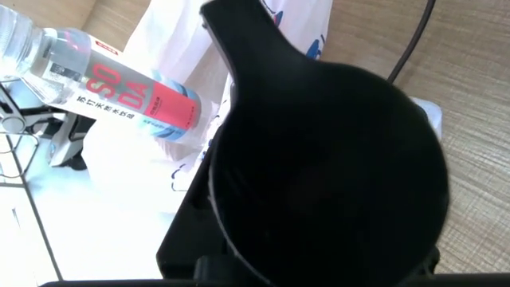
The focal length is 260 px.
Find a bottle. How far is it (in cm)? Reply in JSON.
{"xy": [75, 71], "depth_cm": 17.0}
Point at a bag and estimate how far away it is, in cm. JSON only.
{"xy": [135, 171], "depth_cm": 20.9}
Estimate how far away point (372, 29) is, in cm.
23.5
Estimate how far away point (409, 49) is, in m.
0.213
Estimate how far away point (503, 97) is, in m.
0.176
